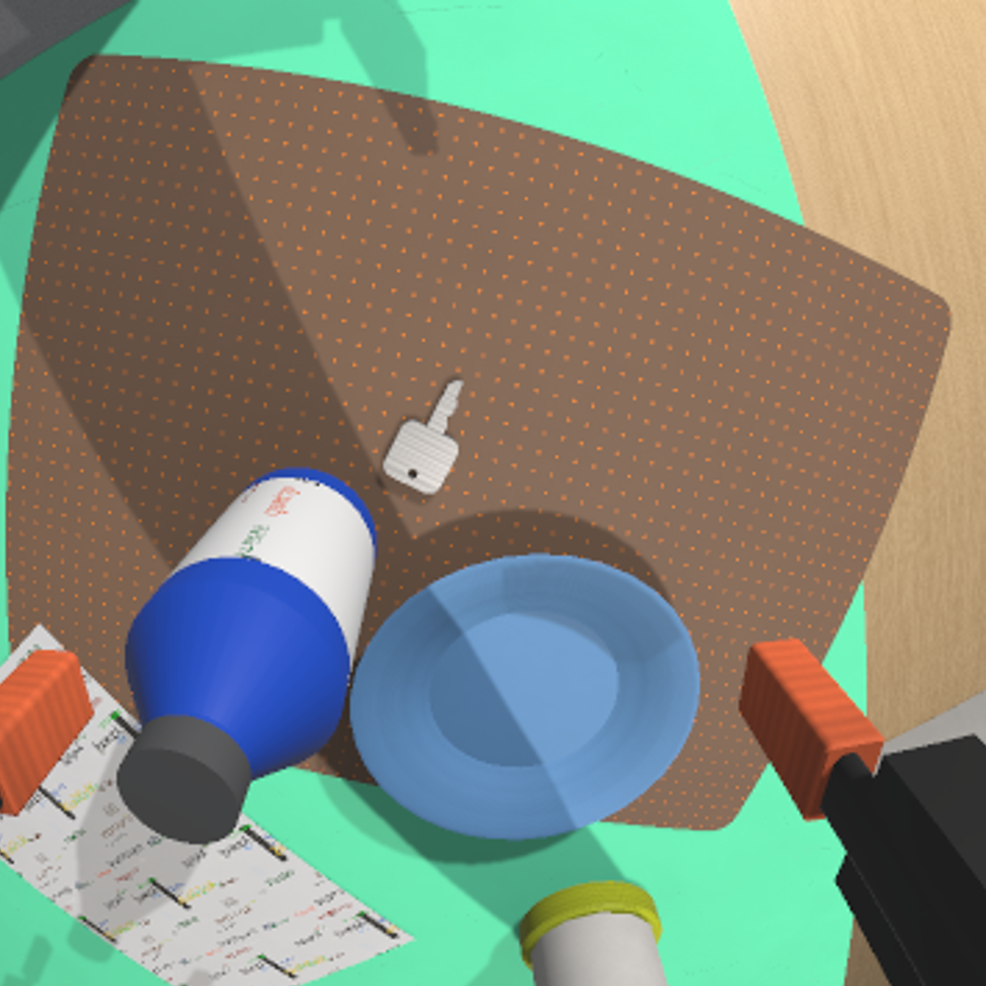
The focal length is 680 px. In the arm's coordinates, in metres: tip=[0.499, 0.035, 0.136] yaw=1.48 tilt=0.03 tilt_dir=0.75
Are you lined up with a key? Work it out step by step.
Key: pixel (426, 448)
Going straight down, the gripper lands at: (426, 429)
Error right in the image ≈ 0.000 m
Error up in the image ≈ -0.008 m
Image right, in the arm's axes = (cos(yaw), sin(yaw)) = (cos(1.48), sin(1.48)) = (0.091, 0.996)
Image up, in the arm's axes = (-sin(yaw), cos(yaw)) = (-0.996, 0.091)
Move = error right * image right + error up * image up = 0.000 * (0.091, 0.996) + (-0.008) * (-0.996, 0.091) = (0.008, -0.001) m
Target = tip + move = (0.499, 0.035) + (0.008, -0.001) = (0.507, 0.034) m
Distance to move = sqrt(0.008^2 + (-0.001)^2) = 0.008 m
Lined up (within 0.02 m)? 0.008 < 0.02, so yes
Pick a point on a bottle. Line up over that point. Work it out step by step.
Bottle: pixel (245, 651)
Going straight down, the gripper lands at: (426, 429)
Error right in the image ≈ -0.044 m
Error up in the image ≈ -0.027 m
Image right, in the arm's axes = (cos(yaw), sin(yaw)) = (cos(1.48), sin(1.48)) = (0.091, 0.996)
Image up, in the arm's axes = (-sin(yaw), cos(yaw)) = (-0.996, 0.091)
Move = error right * image right + error up * image up = -0.044 * (0.091, 0.996) + (-0.027) * (-0.996, 0.091) = (0.023, -0.046) m
Target = tip + move = (0.499, 0.035) + (0.023, -0.046) = (0.522, -0.011) m
Distance to move = sqrt(0.023^2 + (-0.046)^2) = 0.051 m
Lined up to begin with (within 0.02 m)? 0.051 >= 0.02, so no
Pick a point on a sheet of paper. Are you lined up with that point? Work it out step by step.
Sheet of paper: pixel (162, 890)
Going straight down, the gripper lands at: (426, 429)
Error right in the image ≈ -0.187 m
Error up in the image ≈ -0.288 m
Image right, in the arm's axes = (cos(yaw), sin(yaw)) = (cos(1.48), sin(1.48)) = (0.091, 0.996)
Image up, in the arm's axes = (-sin(yaw), cos(yaw)) = (-0.996, 0.091)
Move = error right * image right + error up * image up = -0.187 * (0.091, 0.996) + (-0.288) * (-0.996, 0.091) = (0.270, -0.212) m
Target = tip + move = (0.499, 0.035) + (0.270, -0.212) = (0.769, -0.177) m
Distance to move = sqrt(0.270^2 + (-0.212)^2) = 0.343 m
Lined up (within 0.02 m)? 0.343 >= 0.02, so no
